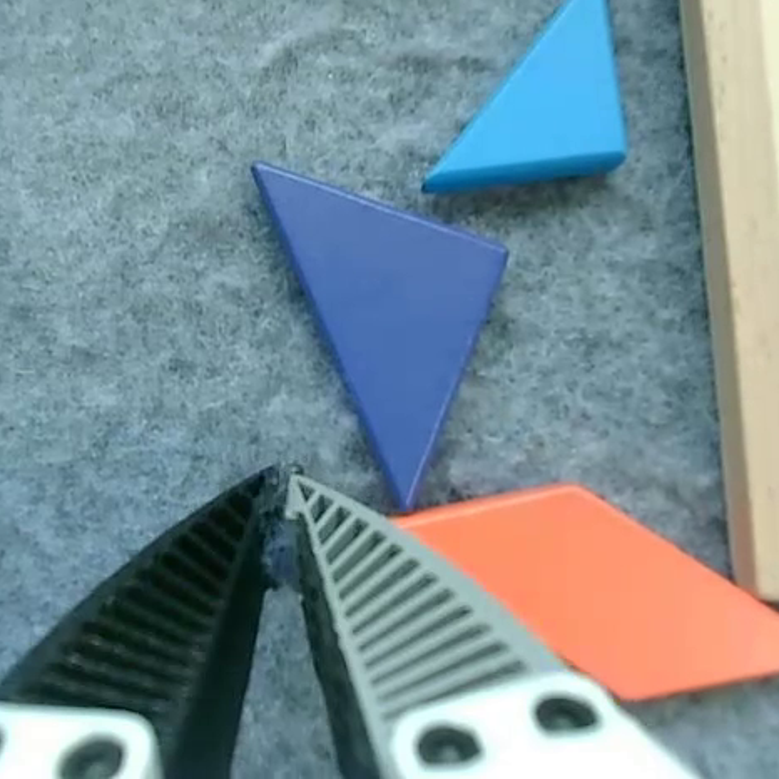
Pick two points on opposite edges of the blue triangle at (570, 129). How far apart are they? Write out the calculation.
Physical span ≈ 2.3 cm
Edges: (507, 79), (615, 165)
Span in pixels = √((615 − 507)² + (165 − 79)²) = 138 px
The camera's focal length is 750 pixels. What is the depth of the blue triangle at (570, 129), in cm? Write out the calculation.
Depth = focal length × physical span / span in pixels = 750 × 2.3 / 138 = 12.5 cm
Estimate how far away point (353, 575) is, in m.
0.101
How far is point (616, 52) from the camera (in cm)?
13.6
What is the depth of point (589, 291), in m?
0.133
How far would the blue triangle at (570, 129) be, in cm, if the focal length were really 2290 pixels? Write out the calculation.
Depth = focal length × physical span / span in pixels = 2290 × 2.3 / 138 = 38.2 cm
